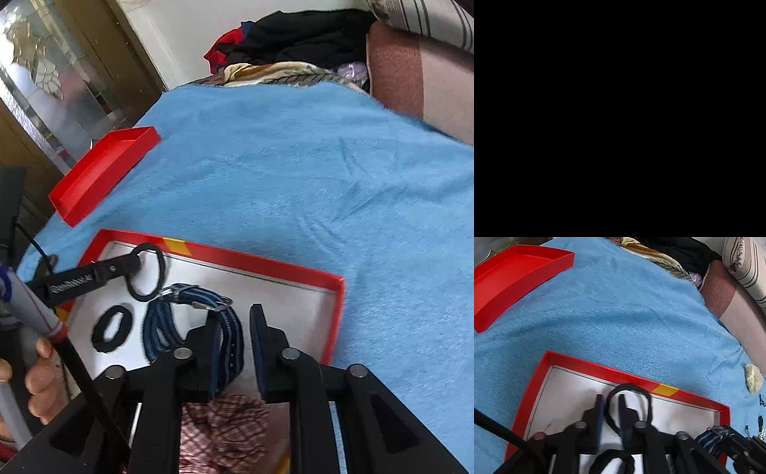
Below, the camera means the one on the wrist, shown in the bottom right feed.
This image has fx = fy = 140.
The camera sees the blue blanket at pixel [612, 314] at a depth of 18.2 centimeters.
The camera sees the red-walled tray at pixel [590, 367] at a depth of 12.2 centimeters.
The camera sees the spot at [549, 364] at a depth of 12.1 centimeters.
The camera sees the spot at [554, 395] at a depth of 11.5 centimeters.
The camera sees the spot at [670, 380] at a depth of 16.7 centimeters.
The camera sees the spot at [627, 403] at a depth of 13.2 centimeters.
